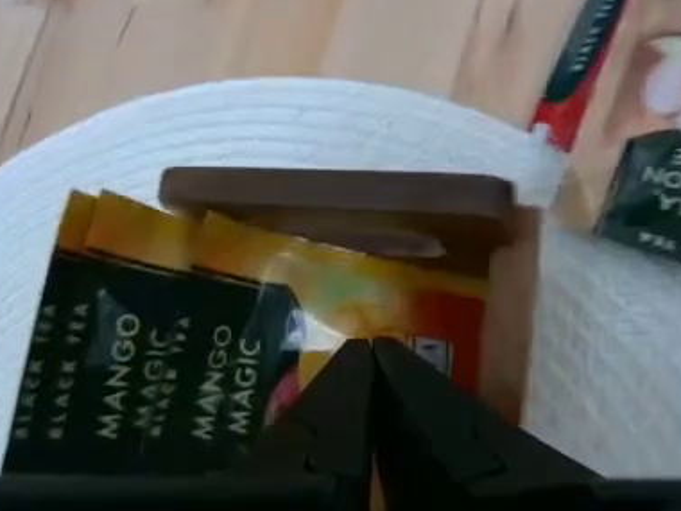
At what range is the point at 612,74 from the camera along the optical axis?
0.150 metres

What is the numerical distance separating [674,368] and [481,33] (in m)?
0.104

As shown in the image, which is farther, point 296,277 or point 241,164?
point 241,164

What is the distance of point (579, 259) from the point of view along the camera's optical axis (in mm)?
146

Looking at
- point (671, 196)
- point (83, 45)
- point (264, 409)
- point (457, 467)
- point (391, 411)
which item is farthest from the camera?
point (83, 45)

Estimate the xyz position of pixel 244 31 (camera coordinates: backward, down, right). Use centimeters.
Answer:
(-19.8, -7.6, -3.3)

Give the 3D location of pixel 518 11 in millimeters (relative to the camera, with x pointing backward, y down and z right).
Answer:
(-168, -70, 51)

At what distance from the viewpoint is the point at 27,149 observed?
0.216 metres

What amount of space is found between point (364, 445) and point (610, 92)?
0.401ft

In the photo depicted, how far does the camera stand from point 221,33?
0.660 feet

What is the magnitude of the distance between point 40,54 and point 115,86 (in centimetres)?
4.5

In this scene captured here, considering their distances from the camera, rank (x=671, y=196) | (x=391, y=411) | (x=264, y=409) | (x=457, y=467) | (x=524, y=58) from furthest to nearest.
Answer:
(x=524, y=58) → (x=671, y=196) → (x=264, y=409) → (x=391, y=411) → (x=457, y=467)

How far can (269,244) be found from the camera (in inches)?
4.47

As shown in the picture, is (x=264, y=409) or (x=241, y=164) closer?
(x=264, y=409)

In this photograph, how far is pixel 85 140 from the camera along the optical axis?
20.8cm

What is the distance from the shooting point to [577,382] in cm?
14.0

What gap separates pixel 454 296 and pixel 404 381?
0.034 meters

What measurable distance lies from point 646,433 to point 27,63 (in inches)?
9.77

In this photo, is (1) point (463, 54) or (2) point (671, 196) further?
(1) point (463, 54)

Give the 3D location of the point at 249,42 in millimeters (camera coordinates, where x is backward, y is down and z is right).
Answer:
(-196, -72, -31)

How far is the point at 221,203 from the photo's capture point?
110 millimetres

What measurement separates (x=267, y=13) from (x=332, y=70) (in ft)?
0.115

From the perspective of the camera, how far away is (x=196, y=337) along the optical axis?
0.106 metres
